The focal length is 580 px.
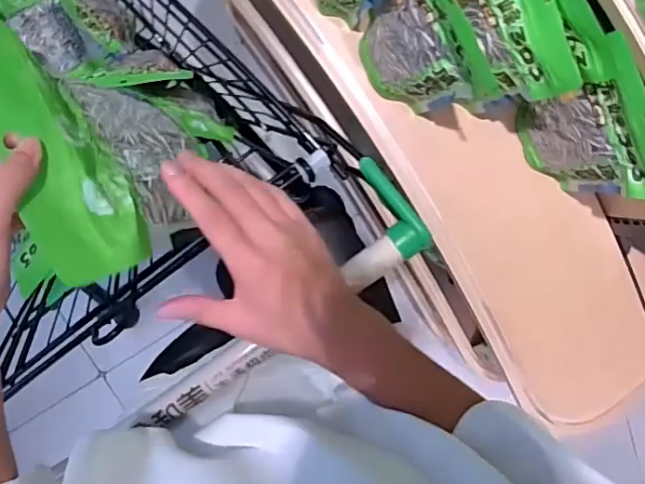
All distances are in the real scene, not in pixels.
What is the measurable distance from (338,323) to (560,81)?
1.190 ft

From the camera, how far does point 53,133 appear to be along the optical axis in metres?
0.29

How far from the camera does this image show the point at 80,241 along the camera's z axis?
291mm

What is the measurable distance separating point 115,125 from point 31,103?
0.248 feet

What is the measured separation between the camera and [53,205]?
0.947ft

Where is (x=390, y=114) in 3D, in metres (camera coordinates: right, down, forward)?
(0.090, -0.163, 0.723)

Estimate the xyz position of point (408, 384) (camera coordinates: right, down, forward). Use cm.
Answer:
(5.9, 9.3, 37.1)

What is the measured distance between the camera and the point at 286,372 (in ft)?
1.65

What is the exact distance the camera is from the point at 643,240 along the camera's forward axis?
29.42 inches

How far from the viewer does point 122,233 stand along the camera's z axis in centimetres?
30.7

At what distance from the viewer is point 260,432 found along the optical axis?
0.36 metres

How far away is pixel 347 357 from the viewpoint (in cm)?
35.5

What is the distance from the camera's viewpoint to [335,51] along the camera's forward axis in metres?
0.71

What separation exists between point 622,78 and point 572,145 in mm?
134

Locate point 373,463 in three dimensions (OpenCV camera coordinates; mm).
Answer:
(32, 125, 310)

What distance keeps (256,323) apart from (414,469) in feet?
0.43
